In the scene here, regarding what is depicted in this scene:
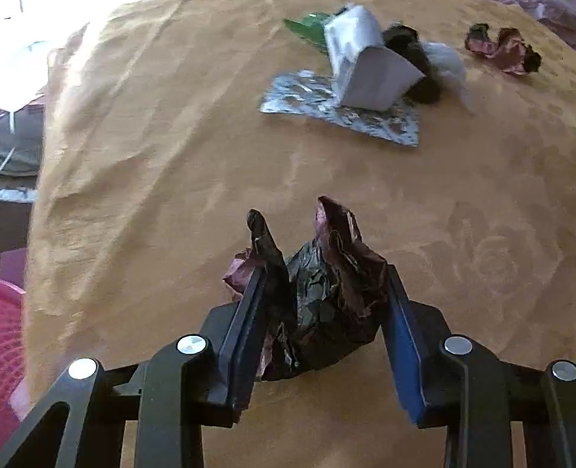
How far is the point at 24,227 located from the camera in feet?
1.94

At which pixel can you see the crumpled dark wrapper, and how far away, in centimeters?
[322, 298], 10.8 centimeters

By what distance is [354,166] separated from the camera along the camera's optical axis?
0.19 m

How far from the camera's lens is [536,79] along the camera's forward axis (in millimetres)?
272

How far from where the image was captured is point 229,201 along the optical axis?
173mm

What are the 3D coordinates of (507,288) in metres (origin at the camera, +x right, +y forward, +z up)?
(0.103, 0.151, -0.029)

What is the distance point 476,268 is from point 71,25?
867mm

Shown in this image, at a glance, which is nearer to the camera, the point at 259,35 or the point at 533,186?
the point at 533,186

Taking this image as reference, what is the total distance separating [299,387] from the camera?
127 mm

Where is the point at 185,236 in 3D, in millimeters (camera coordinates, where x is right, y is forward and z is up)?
(-46, 161, -2)

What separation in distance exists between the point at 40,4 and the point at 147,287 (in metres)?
1.01

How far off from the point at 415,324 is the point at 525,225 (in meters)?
0.13

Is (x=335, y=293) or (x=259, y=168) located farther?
(x=259, y=168)

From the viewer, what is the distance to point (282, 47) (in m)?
0.26

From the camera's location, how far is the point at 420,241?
165 millimetres

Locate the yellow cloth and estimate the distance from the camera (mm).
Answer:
(203, 179), 180 mm

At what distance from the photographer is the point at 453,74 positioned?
218mm

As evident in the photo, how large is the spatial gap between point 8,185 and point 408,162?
2.288 ft

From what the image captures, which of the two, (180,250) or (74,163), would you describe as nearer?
(180,250)
